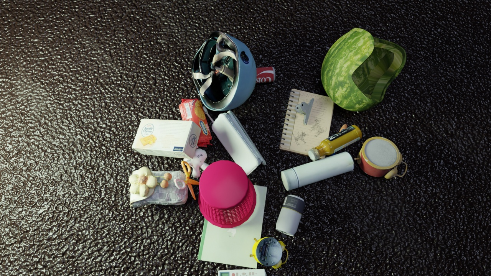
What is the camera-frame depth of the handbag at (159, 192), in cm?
106.4
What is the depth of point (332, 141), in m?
1.121
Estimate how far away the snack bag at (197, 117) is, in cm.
115.7
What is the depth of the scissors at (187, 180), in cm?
106.9
